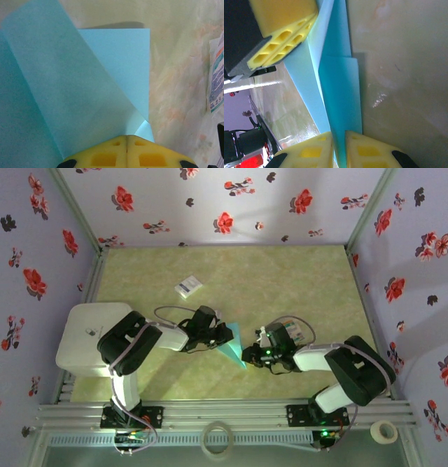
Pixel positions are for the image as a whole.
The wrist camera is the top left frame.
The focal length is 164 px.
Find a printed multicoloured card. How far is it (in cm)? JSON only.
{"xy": [220, 76], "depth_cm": 24.2}
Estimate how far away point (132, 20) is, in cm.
8.9
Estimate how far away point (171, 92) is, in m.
0.140
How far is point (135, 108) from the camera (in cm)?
10.0
